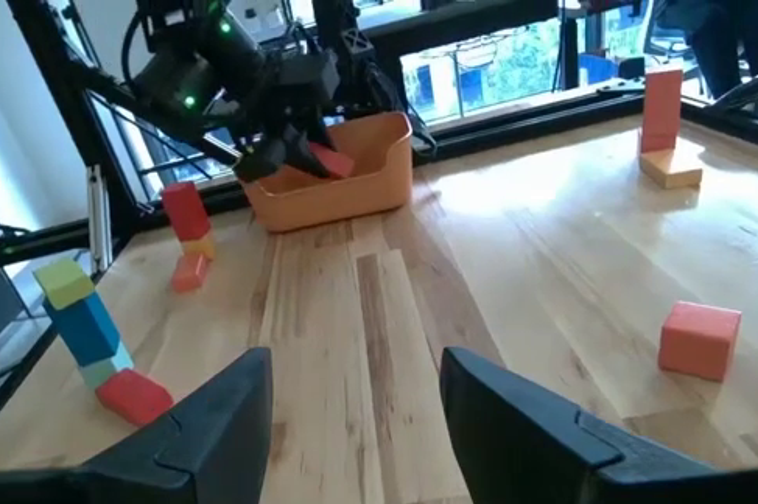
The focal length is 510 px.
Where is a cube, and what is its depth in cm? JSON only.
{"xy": [83, 321], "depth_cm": 37.9}
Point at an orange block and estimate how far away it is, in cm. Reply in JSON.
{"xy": [699, 333], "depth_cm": 27.0}
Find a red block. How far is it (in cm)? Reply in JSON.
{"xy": [131, 395], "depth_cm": 37.4}
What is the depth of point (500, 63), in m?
3.258
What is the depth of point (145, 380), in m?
0.384
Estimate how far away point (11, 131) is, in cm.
333.9
